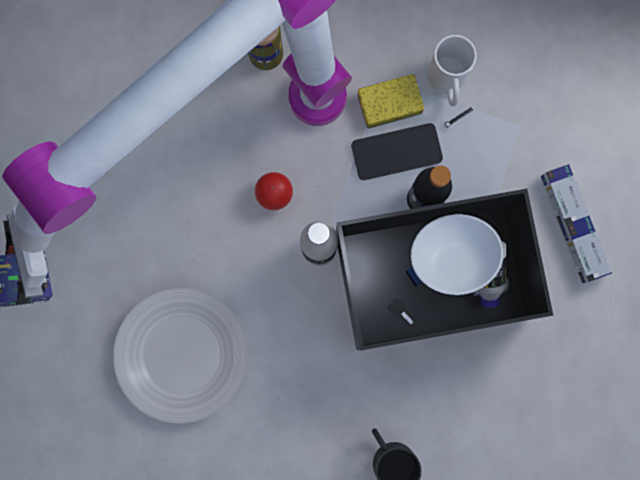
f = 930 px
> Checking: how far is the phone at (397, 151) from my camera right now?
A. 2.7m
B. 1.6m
B
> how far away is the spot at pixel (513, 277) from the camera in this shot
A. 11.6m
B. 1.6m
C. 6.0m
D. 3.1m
B
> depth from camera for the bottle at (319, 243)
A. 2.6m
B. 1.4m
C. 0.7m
B
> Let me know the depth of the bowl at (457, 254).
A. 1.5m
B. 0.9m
A
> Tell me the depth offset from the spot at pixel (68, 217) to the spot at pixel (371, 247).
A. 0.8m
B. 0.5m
B
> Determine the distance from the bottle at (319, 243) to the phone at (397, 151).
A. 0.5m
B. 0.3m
B
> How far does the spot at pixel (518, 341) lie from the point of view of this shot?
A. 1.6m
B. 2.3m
A
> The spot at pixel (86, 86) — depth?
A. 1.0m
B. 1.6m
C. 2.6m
B
